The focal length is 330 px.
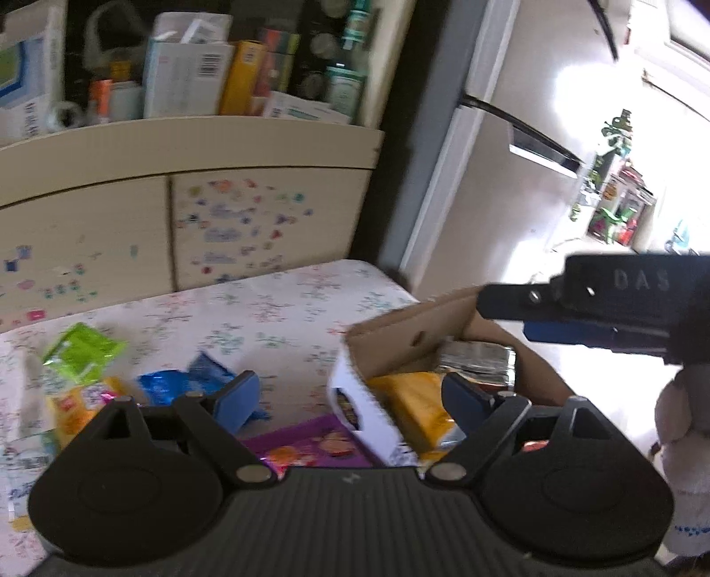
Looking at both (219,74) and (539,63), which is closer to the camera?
(219,74)

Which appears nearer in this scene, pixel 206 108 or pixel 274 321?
pixel 206 108

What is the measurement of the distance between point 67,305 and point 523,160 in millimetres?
673

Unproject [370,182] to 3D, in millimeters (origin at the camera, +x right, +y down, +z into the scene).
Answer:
(33, -199, 545)

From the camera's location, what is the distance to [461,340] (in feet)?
1.262

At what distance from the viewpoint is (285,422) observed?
0.867ft

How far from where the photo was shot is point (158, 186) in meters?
0.281

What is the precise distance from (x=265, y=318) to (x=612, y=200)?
148.63 inches

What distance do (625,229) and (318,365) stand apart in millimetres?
4039

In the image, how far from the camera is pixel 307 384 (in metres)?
0.305

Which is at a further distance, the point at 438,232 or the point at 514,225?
the point at 514,225

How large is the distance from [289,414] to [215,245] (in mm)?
217

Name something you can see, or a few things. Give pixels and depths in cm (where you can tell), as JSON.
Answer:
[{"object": "table", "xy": [275, 306], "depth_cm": 38.6}, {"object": "yellow snack packet", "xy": [422, 400], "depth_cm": 23.3}, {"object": "blue packet", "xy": [187, 384]}, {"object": "purple packet", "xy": [306, 444], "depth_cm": 23.0}, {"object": "yellow-orange packet", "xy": [82, 404], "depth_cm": 19.9}, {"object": "green packet", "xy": [82, 351], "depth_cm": 24.4}]

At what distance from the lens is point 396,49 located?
13.43 inches

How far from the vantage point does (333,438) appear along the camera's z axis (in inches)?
9.60

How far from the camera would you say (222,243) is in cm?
37.1

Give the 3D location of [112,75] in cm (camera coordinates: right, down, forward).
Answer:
(-24.1, -22.4, 20.8)

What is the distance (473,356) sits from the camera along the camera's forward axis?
31.7cm
